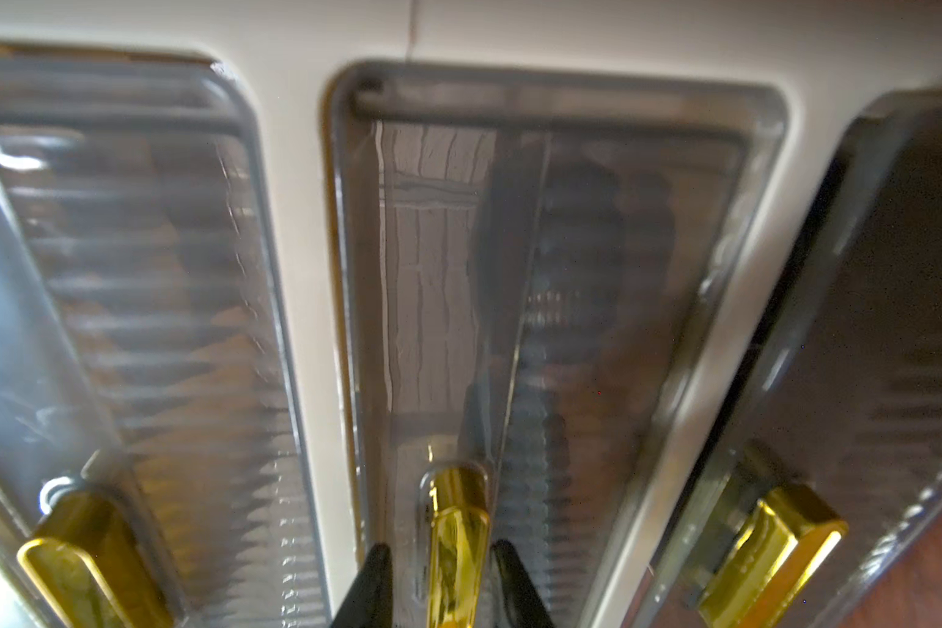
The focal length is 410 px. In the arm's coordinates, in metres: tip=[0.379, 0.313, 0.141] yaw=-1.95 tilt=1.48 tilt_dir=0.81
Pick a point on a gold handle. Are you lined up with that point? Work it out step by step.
Gold handle: pixel (791, 531)
Spot straight below the gripper: (449, 568)
Error right in the picture ~ 0.010 m
Error up in the picture ~ 0.012 m
Picture right, in the arm's axes = (cos(yaw), sin(yaw)) = (cos(-1.95), sin(-1.95)) = (-0.370, -0.929)
Picture up, in the arm's axes = (-sin(yaw), cos(yaw)) = (0.929, -0.370)
Move = error right * picture right + error up * picture up = 0.010 * (-0.370, -0.929) + 0.012 * (0.929, -0.370) = (0.007, -0.014) m
Target = tip + move = (0.379, 0.313) + (0.007, -0.014) = (0.386, 0.299) m
Distance to move = sqrt(0.007**2 + (-0.014)**2) = 0.016 m
Lined up (within 0.02 m)? 0.016 < 0.02, so yes
